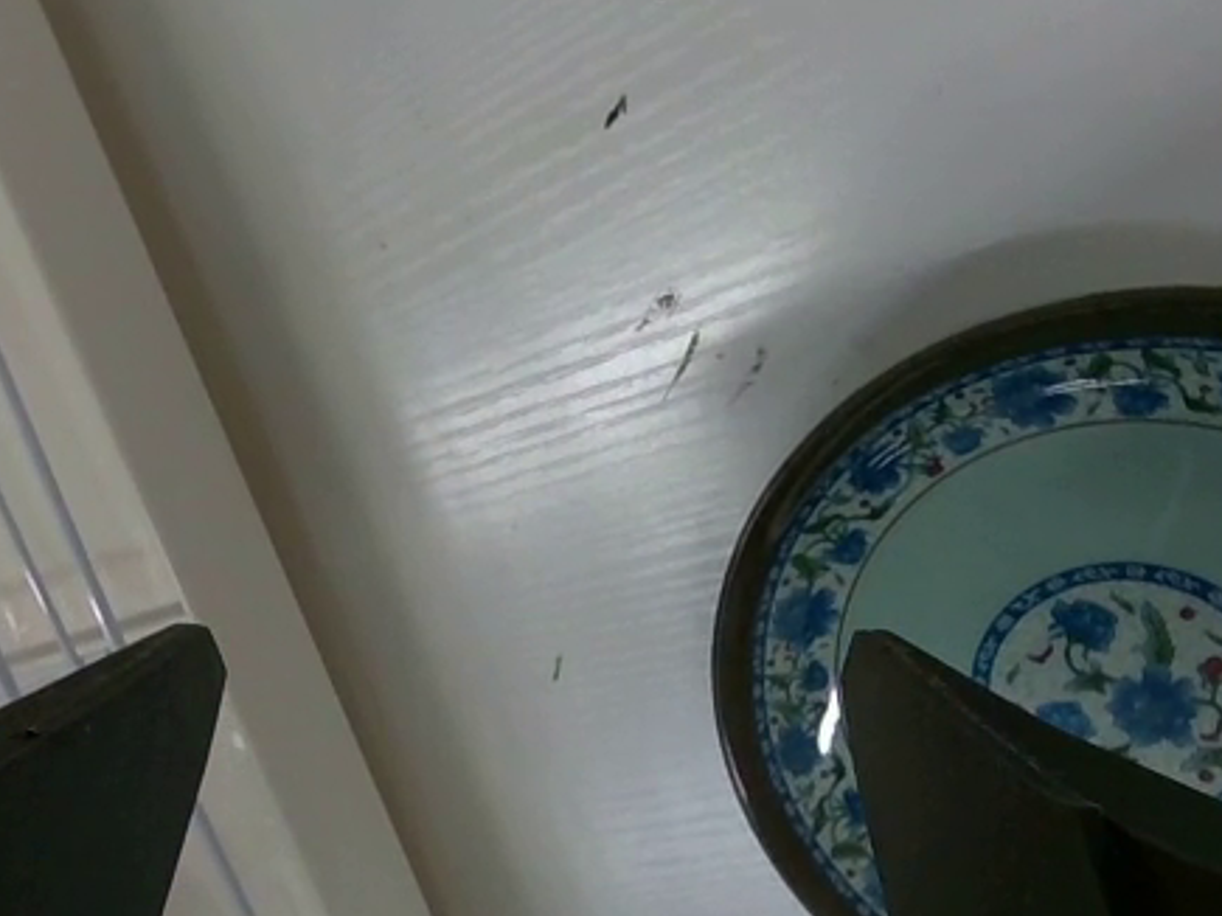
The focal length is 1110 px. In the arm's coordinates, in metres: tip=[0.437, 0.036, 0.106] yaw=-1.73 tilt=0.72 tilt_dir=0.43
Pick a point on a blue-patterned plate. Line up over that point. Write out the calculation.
Blue-patterned plate: pixel (1167, 535)
Where the gripper would land: (735, 497)
Error right in the picture ~ 0.079 m
Error up in the picture ~ 0.002 m
Picture right, in the arm's axes = (cos(yaw), sin(yaw)) = (cos(-1.73), sin(-1.73)) = (-0.159, -0.987)
Picture up, in the arm's axes = (-sin(yaw), cos(yaw)) = (0.987, -0.159)
Move = error right * picture right + error up * picture up = 0.079 * (-0.159, -0.987) + 0.002 * (0.987, -0.159) = (-0.011, -0.078) m
Goal = tip + move = (0.437, 0.036) + (-0.011, -0.078) = (0.426, -0.042) m
Length of the move = sqrt((-0.011)**2 + (-0.078)**2) = 0.079 m
Lined up before moving (within 0.02 m)? 0.079 >= 0.02, so no
